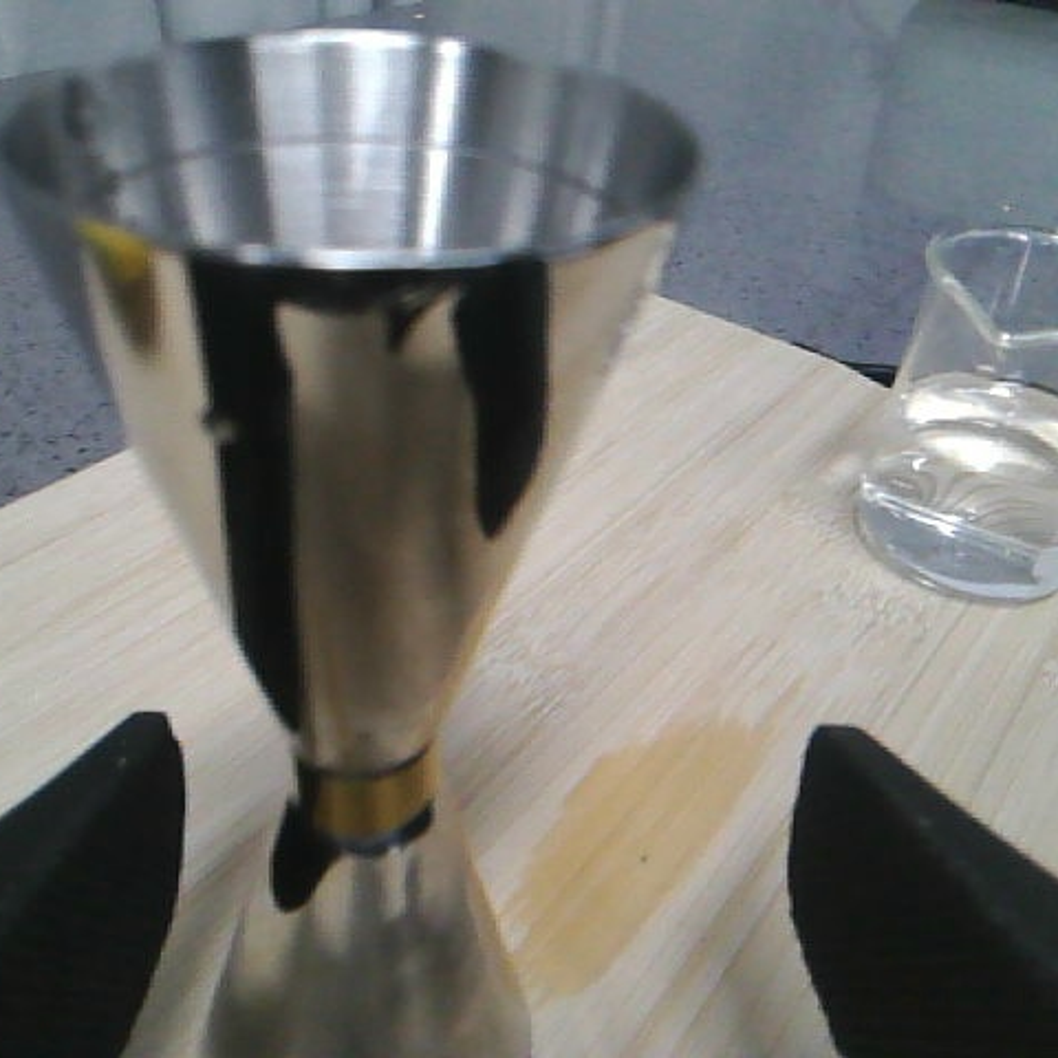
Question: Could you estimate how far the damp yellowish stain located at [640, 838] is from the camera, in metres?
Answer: 0.165 m

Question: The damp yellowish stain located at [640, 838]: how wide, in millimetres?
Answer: 21 mm

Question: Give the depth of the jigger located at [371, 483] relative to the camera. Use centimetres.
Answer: 6.8 cm

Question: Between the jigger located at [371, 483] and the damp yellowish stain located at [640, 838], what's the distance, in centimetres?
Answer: 11.4 cm

